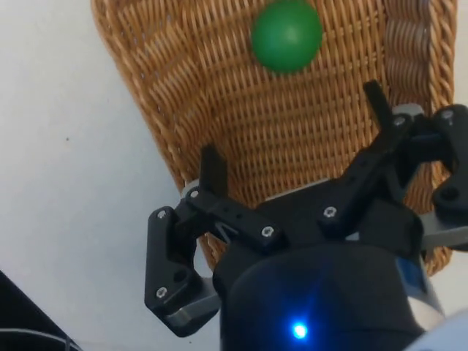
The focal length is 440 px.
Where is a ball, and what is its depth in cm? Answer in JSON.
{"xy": [286, 36], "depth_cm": 26.9}
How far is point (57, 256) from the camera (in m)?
0.491
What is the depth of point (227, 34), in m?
0.300
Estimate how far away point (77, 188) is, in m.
0.422
